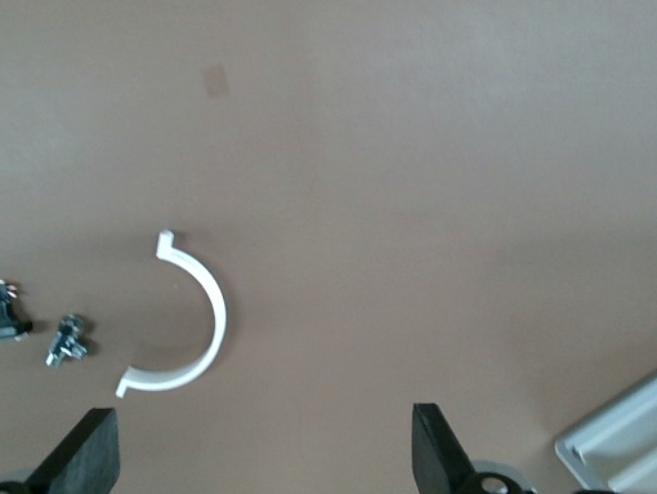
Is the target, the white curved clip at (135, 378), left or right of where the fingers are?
left

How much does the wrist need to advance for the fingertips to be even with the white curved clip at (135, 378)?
about 38.7 cm

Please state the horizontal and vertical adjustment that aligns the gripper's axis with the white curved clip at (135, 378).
17.5 cm to the left, then 14.2 cm down

